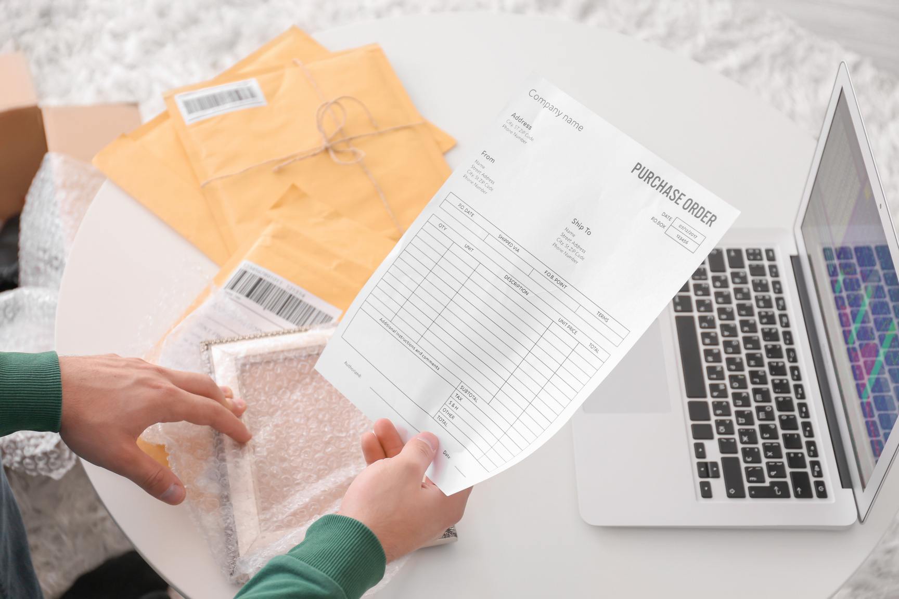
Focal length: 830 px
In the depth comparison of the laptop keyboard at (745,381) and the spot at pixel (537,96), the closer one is the spot at pixel (537,96).
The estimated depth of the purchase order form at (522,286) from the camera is 62.6 cm.
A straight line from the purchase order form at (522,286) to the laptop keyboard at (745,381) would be 31.4 cm long.
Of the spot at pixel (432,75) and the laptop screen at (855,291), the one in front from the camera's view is the laptop screen at (855,291).
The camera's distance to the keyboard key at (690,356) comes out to 82.9 cm.
